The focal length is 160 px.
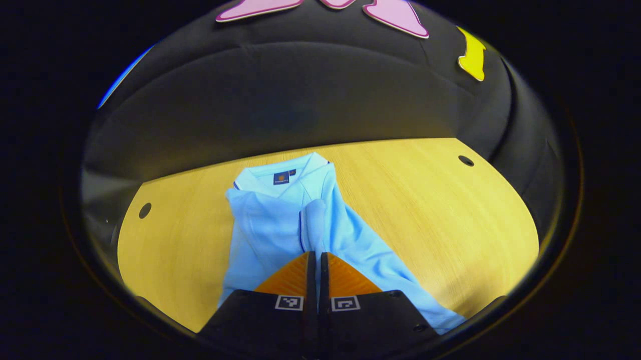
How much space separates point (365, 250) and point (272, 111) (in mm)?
263

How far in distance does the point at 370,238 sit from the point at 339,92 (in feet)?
0.814

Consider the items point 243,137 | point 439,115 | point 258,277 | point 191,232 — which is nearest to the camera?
point 258,277

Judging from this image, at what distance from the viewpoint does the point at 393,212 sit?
8.16 inches

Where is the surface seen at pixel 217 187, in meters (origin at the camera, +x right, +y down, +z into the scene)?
(-0.195, 0.010, 0.260)

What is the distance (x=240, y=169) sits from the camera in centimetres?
29.6

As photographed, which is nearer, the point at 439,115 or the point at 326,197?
the point at 326,197

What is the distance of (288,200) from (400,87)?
300 mm

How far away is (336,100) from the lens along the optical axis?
0.774 feet

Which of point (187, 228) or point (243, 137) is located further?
point (243, 137)

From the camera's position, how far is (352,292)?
7.2 cm

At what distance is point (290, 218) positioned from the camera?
0.199m

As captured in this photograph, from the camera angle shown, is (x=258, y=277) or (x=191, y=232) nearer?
(x=258, y=277)

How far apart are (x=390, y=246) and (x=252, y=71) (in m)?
0.320

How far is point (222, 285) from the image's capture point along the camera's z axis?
0.419 feet

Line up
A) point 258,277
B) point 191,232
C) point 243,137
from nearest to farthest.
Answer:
point 258,277, point 191,232, point 243,137

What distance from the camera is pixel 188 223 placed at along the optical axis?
0.196 metres

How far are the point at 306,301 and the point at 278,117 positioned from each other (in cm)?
27.5

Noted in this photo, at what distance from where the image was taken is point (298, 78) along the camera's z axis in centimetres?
18.9

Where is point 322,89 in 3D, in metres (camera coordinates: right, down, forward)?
(0.005, -0.168, 0.215)

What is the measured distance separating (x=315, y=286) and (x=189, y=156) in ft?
1.168

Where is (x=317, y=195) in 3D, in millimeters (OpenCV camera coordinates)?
(-3, 20, 229)

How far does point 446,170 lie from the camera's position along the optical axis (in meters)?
0.275
